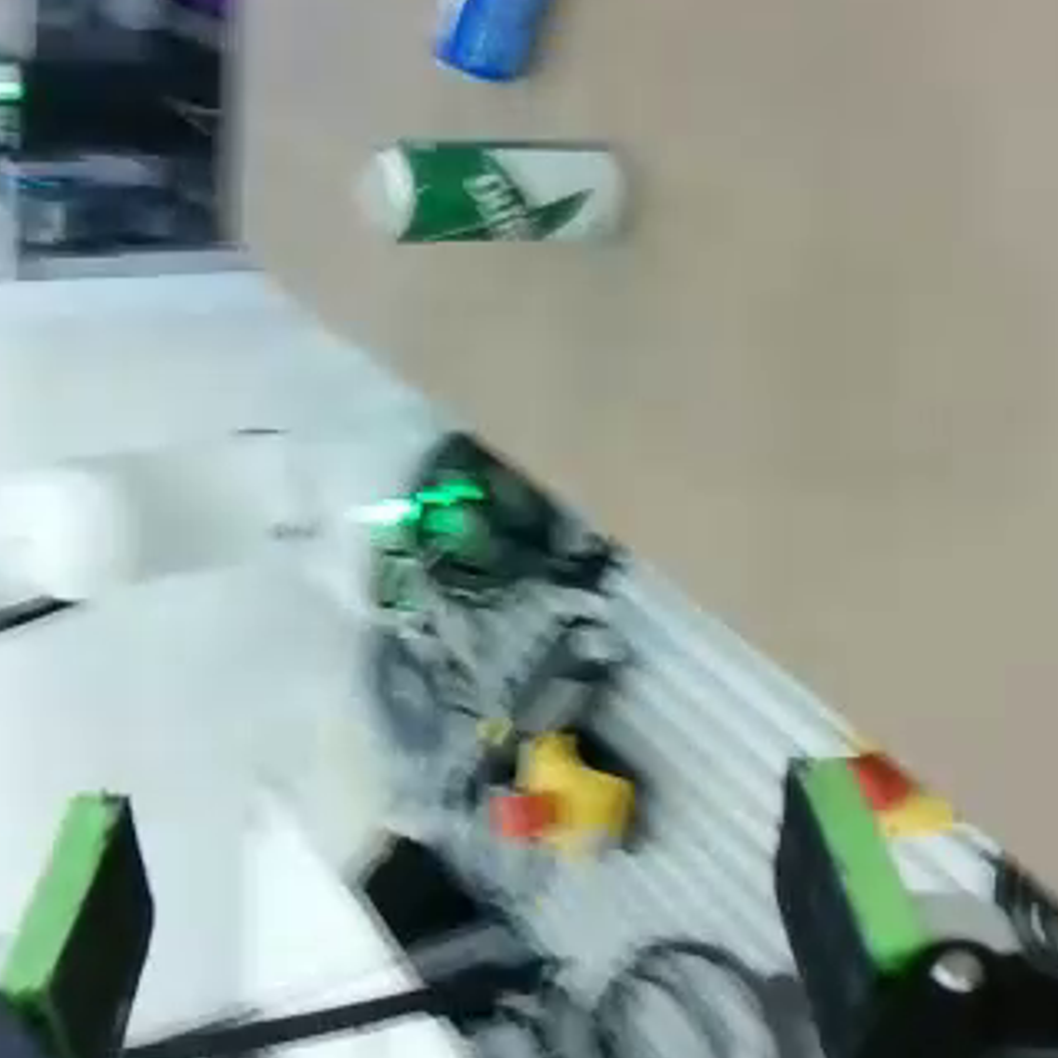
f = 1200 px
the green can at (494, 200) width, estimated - 5.1 centimeters
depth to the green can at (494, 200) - 57.8 centimeters
